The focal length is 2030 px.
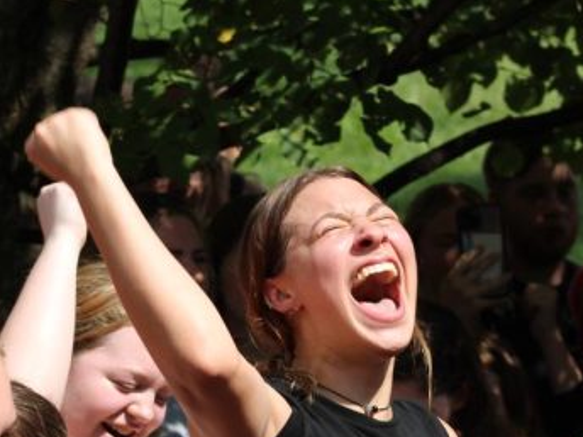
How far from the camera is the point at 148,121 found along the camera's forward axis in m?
5.75

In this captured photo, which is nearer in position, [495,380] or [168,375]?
[168,375]

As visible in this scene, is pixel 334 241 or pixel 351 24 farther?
pixel 351 24

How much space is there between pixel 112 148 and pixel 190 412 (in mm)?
2701

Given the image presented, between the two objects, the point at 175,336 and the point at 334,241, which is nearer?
the point at 175,336

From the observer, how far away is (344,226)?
358 cm

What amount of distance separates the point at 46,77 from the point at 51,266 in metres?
2.77

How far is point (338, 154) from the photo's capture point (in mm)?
12227

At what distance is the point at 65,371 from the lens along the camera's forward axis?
372 cm

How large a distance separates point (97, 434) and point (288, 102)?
6.47ft

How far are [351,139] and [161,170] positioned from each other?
73 centimetres

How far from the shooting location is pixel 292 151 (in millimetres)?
5765

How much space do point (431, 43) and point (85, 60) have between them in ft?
5.48

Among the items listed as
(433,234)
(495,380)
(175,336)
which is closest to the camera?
(175,336)

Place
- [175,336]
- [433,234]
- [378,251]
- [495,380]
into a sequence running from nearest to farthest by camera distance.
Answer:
[175,336]
[378,251]
[495,380]
[433,234]

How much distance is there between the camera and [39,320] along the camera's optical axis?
3695 mm

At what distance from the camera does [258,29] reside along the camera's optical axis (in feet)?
20.1

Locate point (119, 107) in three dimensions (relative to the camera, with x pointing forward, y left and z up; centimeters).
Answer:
(588, 50, 32)

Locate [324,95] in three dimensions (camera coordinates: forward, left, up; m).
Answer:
(5.79, -0.09, 0.35)

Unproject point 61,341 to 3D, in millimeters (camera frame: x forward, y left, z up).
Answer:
(3723, 423, -226)

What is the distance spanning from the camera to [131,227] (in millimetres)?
3017

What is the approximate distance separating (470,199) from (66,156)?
4105mm

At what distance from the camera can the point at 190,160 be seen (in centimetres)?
561
